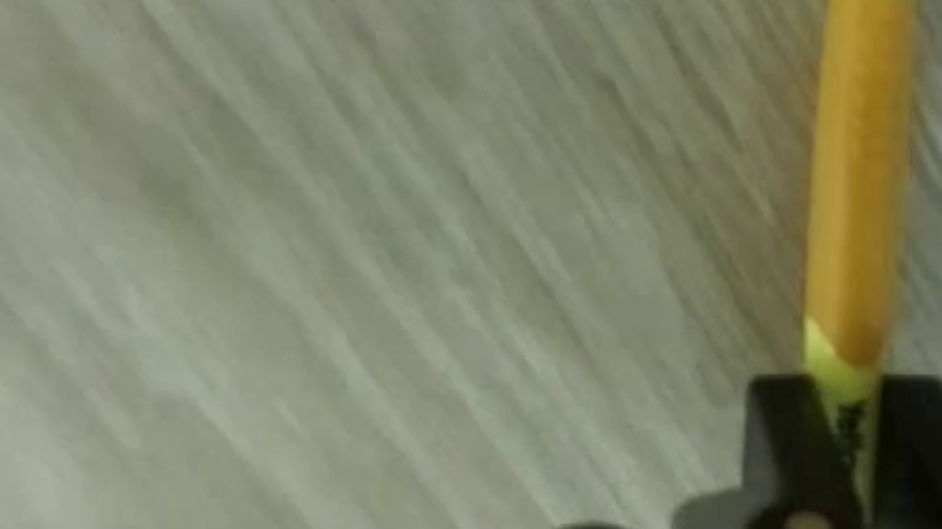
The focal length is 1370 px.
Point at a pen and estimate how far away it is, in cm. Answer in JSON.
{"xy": [864, 148], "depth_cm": 16.0}
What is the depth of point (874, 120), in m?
0.159
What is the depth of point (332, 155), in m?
0.166
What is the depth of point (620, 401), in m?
0.179
